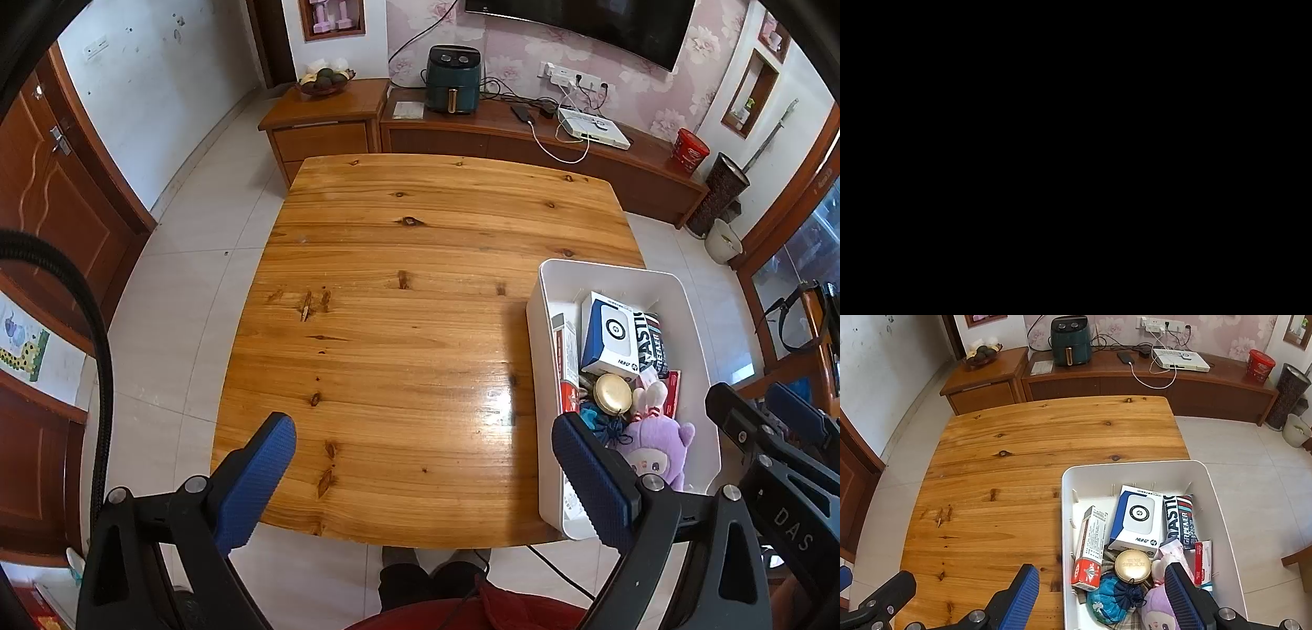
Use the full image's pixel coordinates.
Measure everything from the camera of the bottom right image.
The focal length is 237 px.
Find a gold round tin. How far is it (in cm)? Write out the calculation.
Location: (1133, 566)
Edge pixels: (1114, 564), (1150, 568)
Size in the image = √((1150 − 1114)² + (568 − 564)²) = 36 px
Physical size ≈ 5.3 cm
Depth = focal length × physical size ÷ size in the image = 237 × 5.3 ÷ 36 = 34.9 cm
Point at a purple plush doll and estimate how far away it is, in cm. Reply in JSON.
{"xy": [1161, 623], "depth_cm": 26.2}
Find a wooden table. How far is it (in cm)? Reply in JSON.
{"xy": [984, 504], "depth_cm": 43.8}
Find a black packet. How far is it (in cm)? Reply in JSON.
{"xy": [1180, 521], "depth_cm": 37.3}
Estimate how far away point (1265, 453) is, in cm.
135.7
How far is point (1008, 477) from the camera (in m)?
0.467
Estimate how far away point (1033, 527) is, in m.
0.411
